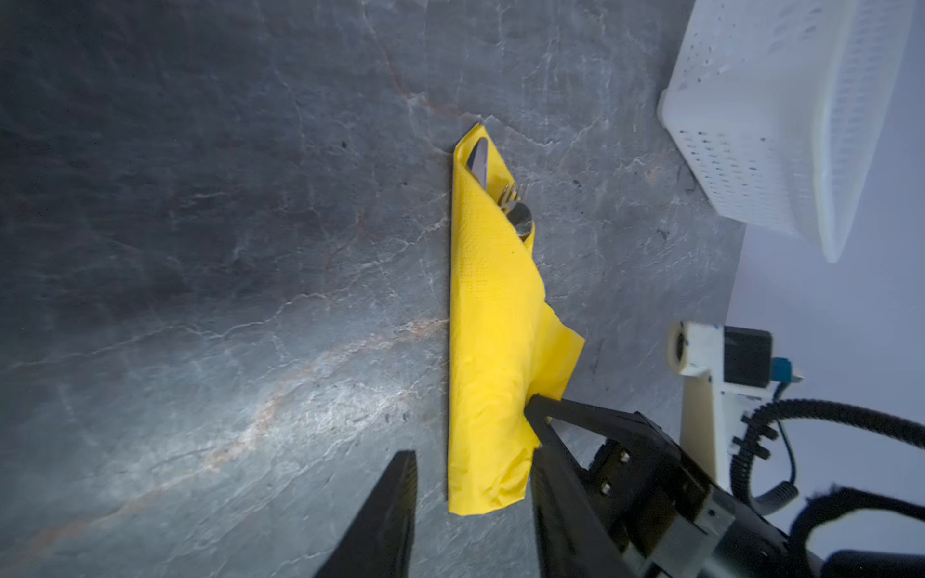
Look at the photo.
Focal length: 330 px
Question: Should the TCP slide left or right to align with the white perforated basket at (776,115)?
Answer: right

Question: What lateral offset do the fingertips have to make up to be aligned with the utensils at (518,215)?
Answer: right 2.9cm

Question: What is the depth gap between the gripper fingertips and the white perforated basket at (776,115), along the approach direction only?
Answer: 15.1cm

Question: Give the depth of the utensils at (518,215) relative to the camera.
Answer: 17.6cm

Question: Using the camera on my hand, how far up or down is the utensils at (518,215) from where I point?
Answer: up 4.0cm

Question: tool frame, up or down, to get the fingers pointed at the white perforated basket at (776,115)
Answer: up

